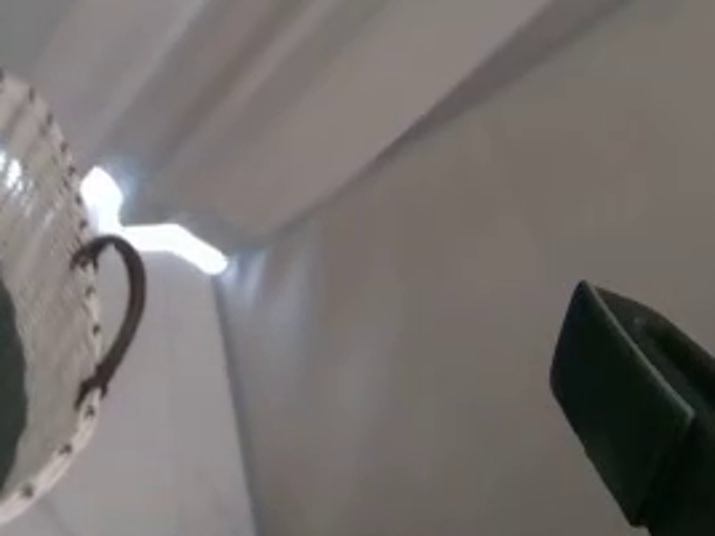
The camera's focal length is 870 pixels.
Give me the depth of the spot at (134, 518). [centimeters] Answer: Roughly 115.1 cm from the viewpoint.
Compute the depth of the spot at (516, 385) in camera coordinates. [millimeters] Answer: Close to 1169 mm.
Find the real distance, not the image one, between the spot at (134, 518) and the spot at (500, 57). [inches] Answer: They're about 32.7 in apart.
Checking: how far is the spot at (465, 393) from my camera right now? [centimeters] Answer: It's about 120.7 cm away.
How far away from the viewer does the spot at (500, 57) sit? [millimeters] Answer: I'd estimate 1309 mm.
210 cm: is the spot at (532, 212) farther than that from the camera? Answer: nope
